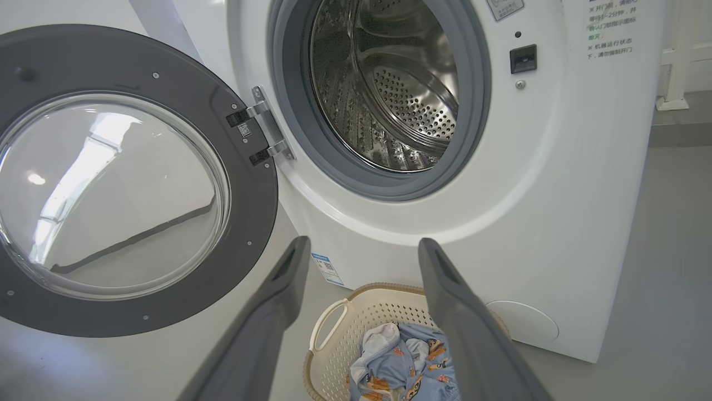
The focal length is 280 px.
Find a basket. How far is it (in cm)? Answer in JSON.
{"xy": [356, 312], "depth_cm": 50.8}
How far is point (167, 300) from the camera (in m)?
0.44
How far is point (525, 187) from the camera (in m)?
0.29
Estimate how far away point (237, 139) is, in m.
0.44
